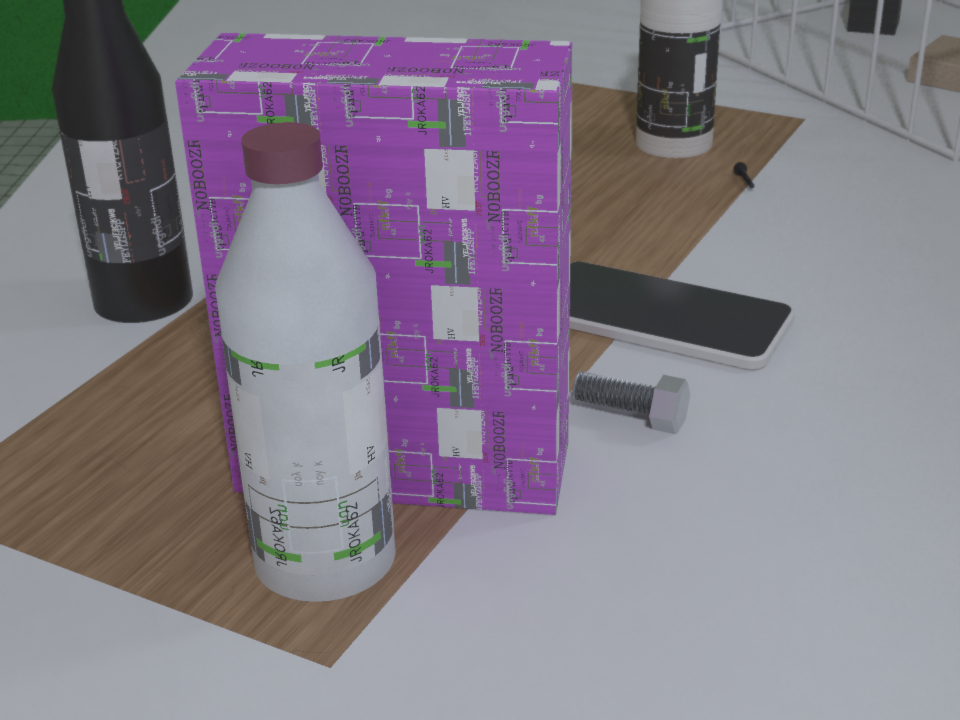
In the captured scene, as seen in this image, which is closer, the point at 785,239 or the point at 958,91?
the point at 785,239

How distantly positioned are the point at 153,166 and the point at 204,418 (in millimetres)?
154

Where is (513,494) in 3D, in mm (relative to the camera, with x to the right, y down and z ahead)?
(16, 63, 659)

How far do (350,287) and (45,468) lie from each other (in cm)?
24.3

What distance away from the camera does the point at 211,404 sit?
0.752 meters

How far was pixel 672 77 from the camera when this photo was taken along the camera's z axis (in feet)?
3.244

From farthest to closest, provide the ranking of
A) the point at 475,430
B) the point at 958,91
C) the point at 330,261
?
the point at 958,91
the point at 475,430
the point at 330,261

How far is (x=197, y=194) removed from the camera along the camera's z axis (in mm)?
600

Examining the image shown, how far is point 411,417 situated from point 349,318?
0.105 meters

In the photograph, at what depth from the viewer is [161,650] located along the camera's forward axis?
0.590 metres

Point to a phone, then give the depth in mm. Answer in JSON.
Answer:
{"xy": [676, 316], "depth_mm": 804}

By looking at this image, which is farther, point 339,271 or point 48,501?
point 48,501

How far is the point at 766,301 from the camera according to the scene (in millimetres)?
817

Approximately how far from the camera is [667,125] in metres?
1.008

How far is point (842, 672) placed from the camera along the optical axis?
0.569m

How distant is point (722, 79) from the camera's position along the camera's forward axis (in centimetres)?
115.6

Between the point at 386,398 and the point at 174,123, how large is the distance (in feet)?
1.778

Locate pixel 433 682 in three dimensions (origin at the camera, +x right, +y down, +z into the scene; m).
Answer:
(-0.019, 0.131, 0.570)
